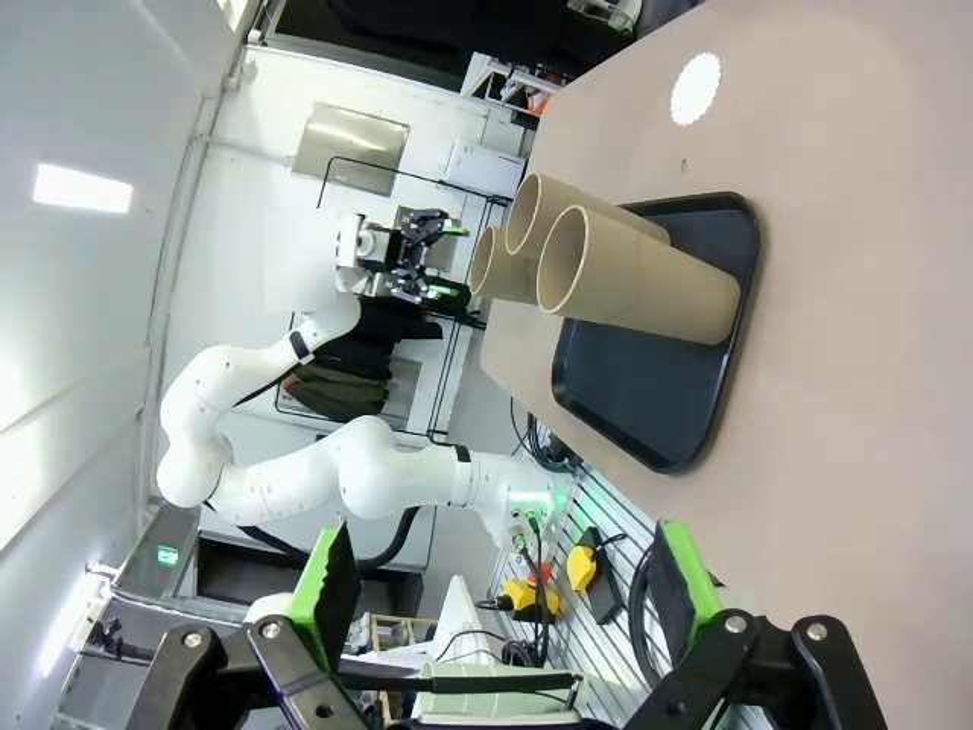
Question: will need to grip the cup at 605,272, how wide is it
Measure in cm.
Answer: Around 7 cm

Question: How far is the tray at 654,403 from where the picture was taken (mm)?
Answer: Around 532 mm

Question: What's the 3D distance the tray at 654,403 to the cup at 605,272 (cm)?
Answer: Around 20 cm

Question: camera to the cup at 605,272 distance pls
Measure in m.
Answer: Around 0.38 m

